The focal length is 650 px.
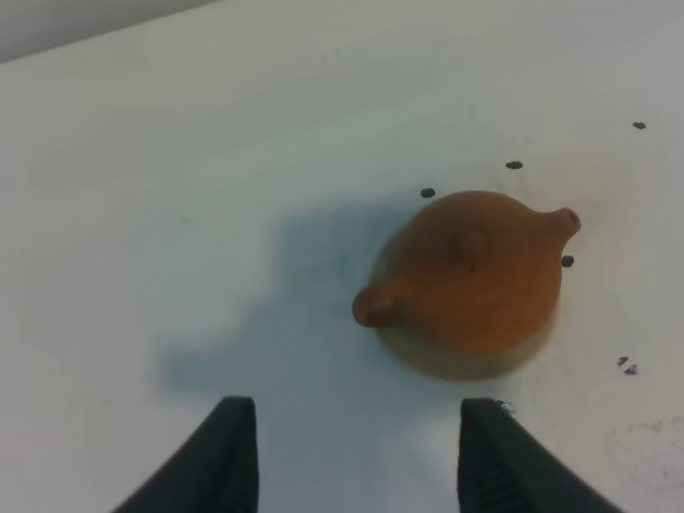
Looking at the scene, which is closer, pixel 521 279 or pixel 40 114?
pixel 521 279

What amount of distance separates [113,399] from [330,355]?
5.37 inches

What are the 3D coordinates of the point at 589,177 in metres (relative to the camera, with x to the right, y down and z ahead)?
(0.151, -0.046, 0.396)

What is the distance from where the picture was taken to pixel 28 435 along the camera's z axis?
40.1 centimetres

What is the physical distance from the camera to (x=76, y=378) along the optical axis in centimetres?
41.0

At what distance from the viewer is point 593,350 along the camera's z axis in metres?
0.359

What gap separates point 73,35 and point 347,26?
241 mm

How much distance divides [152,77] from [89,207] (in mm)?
112

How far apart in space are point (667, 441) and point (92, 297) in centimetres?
35.0

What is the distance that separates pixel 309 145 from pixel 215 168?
0.221 ft

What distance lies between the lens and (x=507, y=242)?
31.6 cm

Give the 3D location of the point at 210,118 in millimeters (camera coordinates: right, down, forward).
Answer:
(-94, -97, 468)

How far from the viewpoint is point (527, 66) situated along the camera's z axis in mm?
434

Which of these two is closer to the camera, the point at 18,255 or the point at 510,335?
the point at 510,335

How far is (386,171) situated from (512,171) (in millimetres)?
79

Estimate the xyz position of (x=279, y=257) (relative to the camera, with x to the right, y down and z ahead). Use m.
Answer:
(-0.039, 0.002, 0.416)

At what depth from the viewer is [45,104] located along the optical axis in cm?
50.2

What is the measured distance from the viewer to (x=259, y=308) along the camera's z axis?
406 millimetres

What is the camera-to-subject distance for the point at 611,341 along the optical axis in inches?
14.11

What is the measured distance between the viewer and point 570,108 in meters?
0.416
